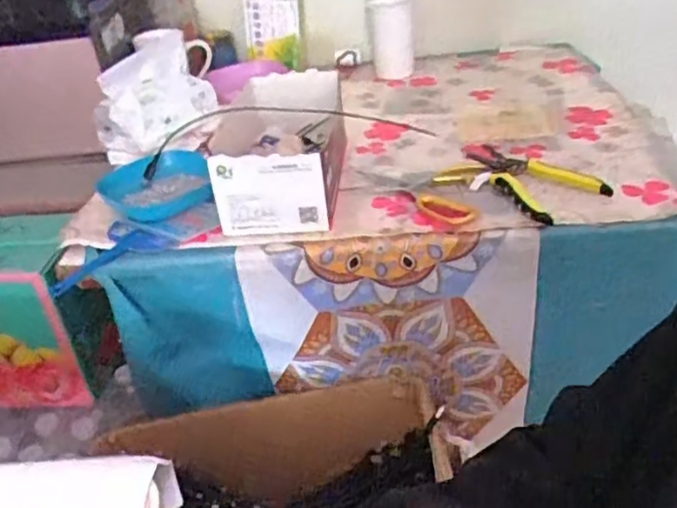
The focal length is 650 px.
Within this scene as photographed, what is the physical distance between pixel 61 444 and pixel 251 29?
2.291 feet

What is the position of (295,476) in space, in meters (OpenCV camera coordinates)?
(-0.056, 0.291, 0.856)

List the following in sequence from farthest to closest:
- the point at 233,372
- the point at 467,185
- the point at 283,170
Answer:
the point at 233,372, the point at 467,185, the point at 283,170

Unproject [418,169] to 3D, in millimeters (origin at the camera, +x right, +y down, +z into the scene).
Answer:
(101, -106, 818)

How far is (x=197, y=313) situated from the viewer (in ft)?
2.474

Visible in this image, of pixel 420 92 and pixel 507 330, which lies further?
pixel 420 92

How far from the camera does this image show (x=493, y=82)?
40.40 inches

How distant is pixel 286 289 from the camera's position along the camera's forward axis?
0.718 metres

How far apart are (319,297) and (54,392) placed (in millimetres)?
462

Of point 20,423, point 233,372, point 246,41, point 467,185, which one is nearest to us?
point 467,185

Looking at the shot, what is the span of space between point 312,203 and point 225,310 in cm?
16.3

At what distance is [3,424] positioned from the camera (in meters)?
0.948

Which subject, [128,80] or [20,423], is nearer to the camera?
[128,80]

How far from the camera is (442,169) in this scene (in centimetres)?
81.1

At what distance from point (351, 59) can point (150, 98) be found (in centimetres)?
41.2

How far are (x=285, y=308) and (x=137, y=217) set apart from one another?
0.203 meters

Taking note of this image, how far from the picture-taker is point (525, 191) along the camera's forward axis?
727 millimetres

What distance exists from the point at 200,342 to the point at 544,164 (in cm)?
45.8

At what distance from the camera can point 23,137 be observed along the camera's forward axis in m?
0.924

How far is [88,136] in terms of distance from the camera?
2.933ft

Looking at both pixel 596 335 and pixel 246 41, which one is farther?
pixel 246 41

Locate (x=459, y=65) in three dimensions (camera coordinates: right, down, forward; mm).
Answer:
(203, -317, 1101)

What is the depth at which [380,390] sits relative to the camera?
0.805m
